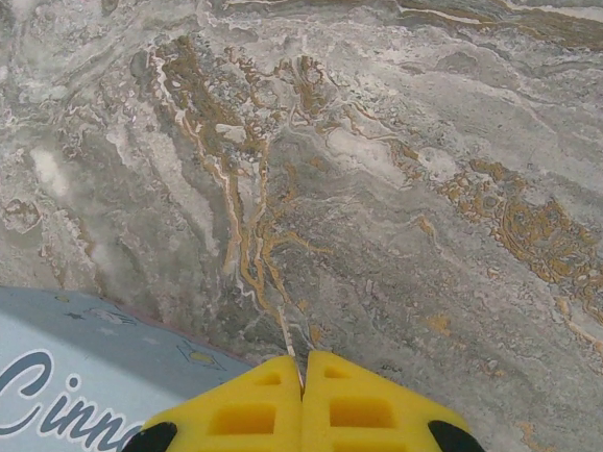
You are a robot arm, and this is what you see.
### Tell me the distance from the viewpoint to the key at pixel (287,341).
0.167 m

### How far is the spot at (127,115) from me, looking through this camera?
0.203 m

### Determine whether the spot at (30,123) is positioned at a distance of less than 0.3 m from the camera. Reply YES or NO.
YES

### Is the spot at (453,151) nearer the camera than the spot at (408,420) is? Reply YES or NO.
NO

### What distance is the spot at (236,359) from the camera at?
0.163 m

